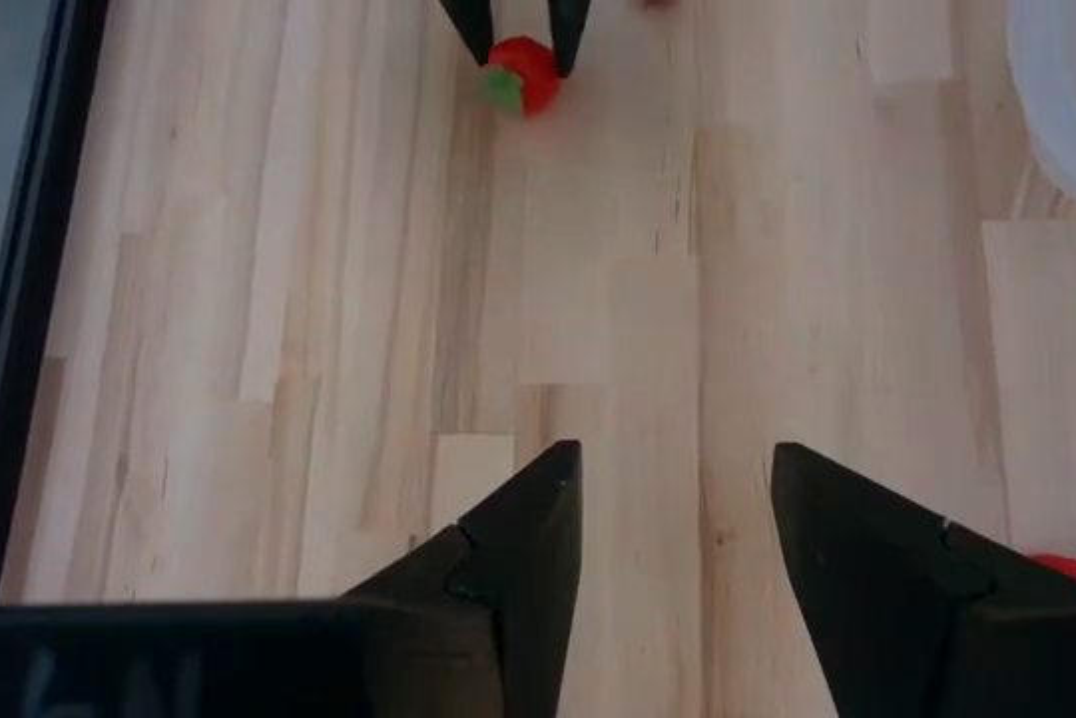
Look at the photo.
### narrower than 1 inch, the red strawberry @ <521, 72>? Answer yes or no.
no

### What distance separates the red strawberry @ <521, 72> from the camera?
338 millimeters

